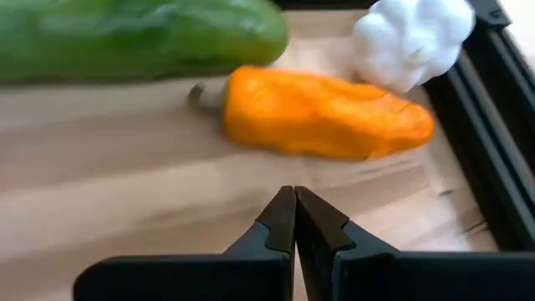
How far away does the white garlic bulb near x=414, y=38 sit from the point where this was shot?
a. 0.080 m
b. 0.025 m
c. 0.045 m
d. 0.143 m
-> d
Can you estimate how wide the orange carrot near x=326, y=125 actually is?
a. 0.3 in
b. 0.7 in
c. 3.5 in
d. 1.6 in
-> d
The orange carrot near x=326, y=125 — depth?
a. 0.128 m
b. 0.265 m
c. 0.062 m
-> a
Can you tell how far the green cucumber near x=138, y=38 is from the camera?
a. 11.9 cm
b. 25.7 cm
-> a
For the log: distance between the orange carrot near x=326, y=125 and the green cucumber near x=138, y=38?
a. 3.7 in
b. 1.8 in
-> a
